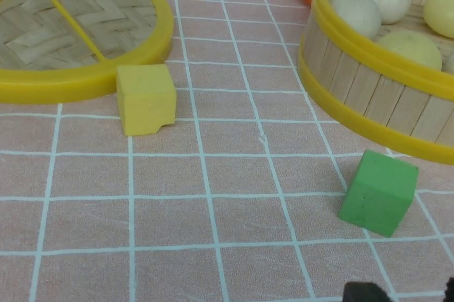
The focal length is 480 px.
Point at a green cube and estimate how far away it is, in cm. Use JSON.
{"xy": [379, 198], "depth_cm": 30.2}
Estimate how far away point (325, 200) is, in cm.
34.2
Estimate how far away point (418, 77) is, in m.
0.344
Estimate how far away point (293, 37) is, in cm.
50.5
